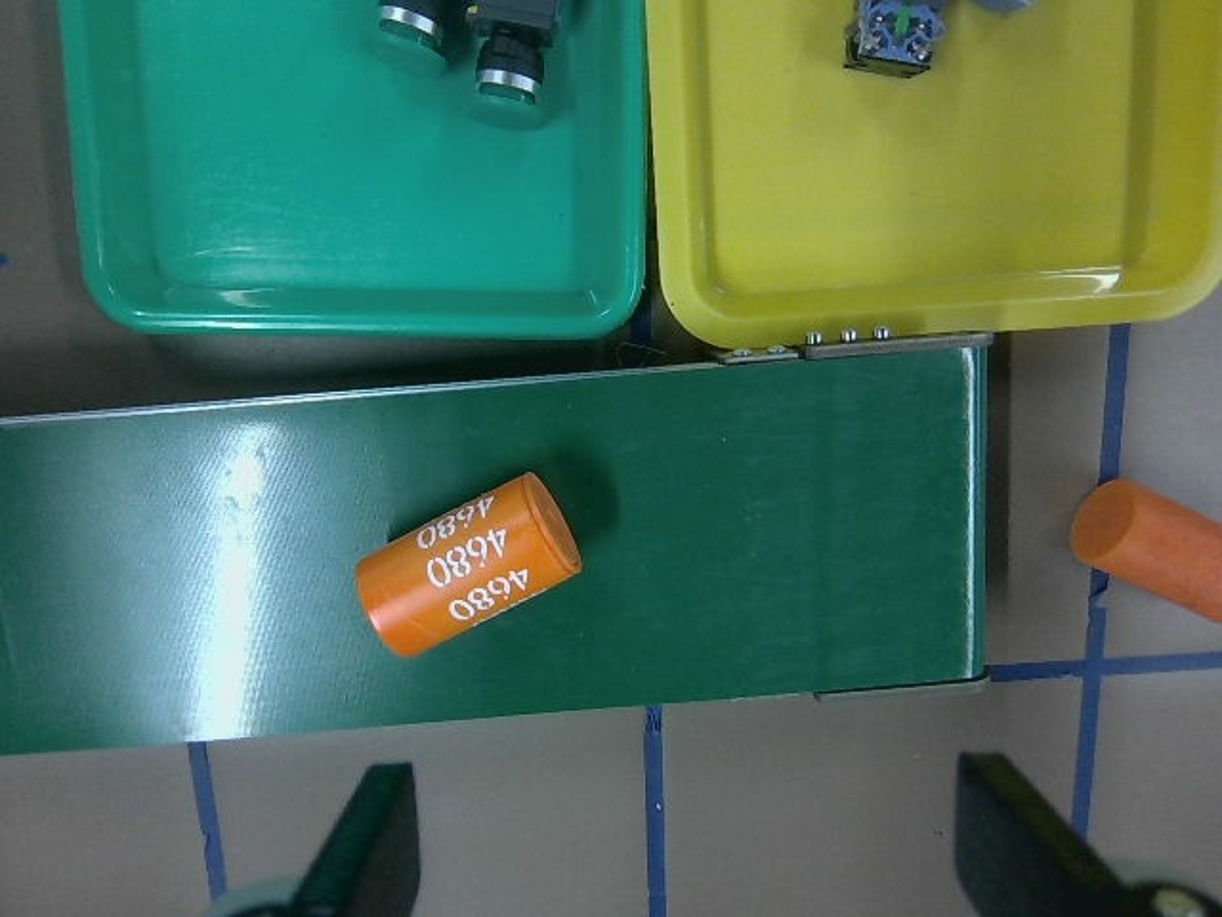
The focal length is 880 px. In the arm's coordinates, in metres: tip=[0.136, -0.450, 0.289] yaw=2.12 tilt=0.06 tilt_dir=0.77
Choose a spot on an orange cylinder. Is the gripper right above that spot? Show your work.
Orange cylinder: pixel (499, 549)
Where the gripper would land: (638, 517)
Offset right in the picture ≈ -0.056 m
Offset up in the picture ≈ -0.005 m
Picture right, in the arm's axes = (cos(yaw), sin(yaw)) = (cos(2.12), sin(2.12)) = (-0.522, 0.853)
Picture up, in the arm's axes = (-sin(yaw), cos(yaw)) = (-0.853, -0.522)
Move = offset right × picture right + offset up × picture up = -0.056 × (-0.522, 0.853) + (-0.005) × (-0.853, -0.522) = (0.033, -0.045) m
Target = tip + move = (0.136, -0.450) + (0.033, -0.045) = (0.169, -0.495) m
Length of the move = √(0.033² + (-0.045)²) = 0.056 m
Lined up (within 0.02 m)? 0.056 ≥ 0.02, so no
